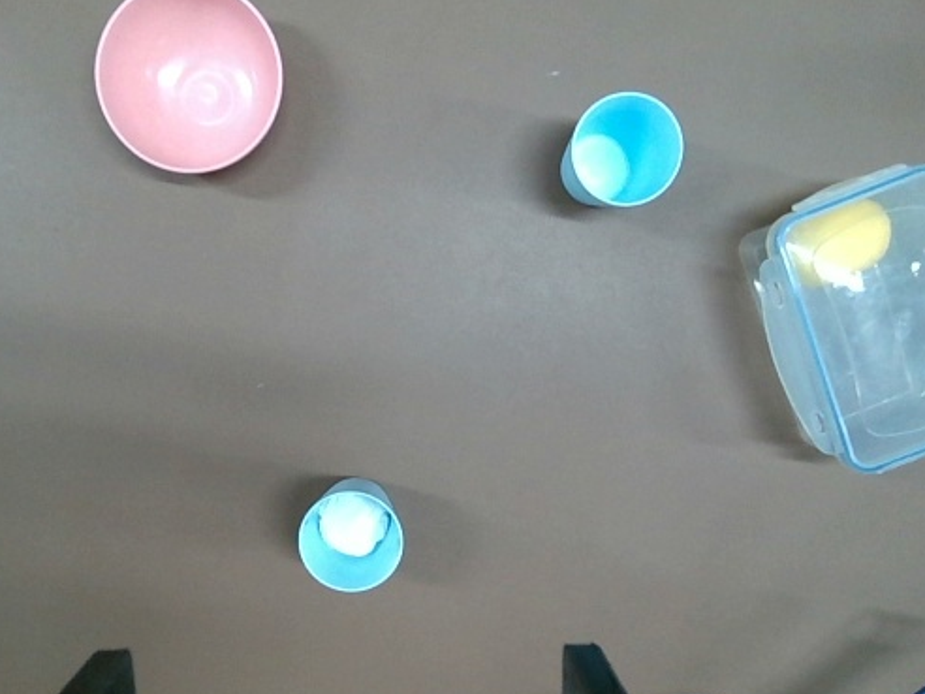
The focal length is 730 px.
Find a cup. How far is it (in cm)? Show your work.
Pixel: (623, 160)
Edges: (622, 93), (622, 205)
Apparent span = 205 − 93 = 112 px
Real span ≈ 8.3 cm
Distance from the camera = focal length × real span ÷ apparent span = 730 × 8.3 ÷ 112 = 54.1 cm
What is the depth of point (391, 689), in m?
0.63
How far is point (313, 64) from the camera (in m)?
0.56
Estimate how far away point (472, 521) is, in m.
0.61
